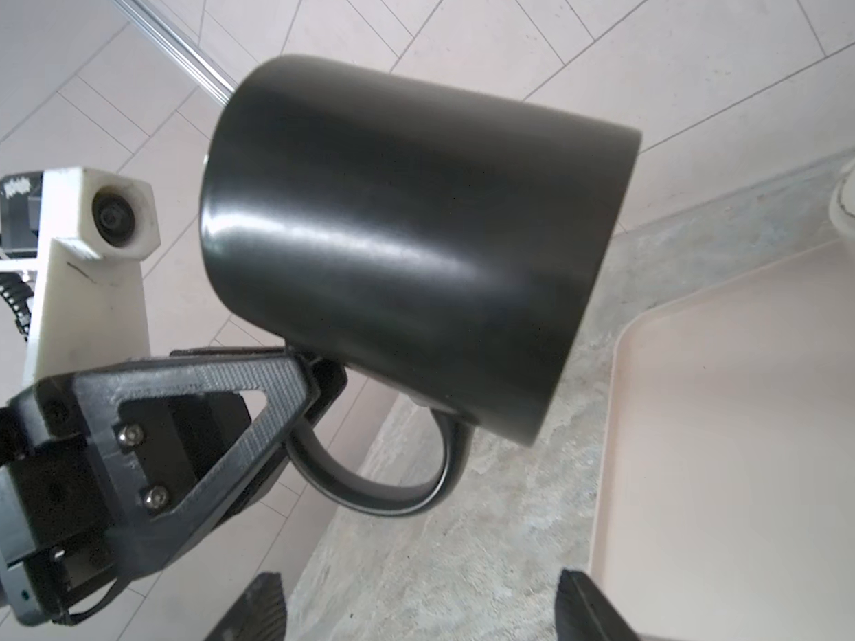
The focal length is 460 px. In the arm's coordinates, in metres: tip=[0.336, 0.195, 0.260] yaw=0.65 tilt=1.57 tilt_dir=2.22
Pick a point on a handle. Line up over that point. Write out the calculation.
Handle: pixel (324, 480)
Going straight down, the gripper lands: below the picture
Offset right in the picture: about -0.044 m
Offset up in the picture: about 0.059 m
Picture right, in the arm's axes = (cos(yaw), sin(yaw)) = (cos(0.65), sin(0.65)) = (0.796, 0.605)
Picture up, in the arm's axes = (-sin(yaw), cos(yaw)) = (-0.605, 0.796)
Move = offset right * picture right + offset up * picture up = -0.044 * (0.796, 0.605) + 0.059 * (-0.605, 0.796) = (-0.071, 0.020) m
Goal = tip + move = (0.336, 0.195) + (-0.071, 0.020) = (0.265, 0.215) m
Distance to move = sqrt((-0.071)^2 + 0.020^2) = 0.074 m
Lined up before moving (within 0.02 m)? 0.074 >= 0.02, so no
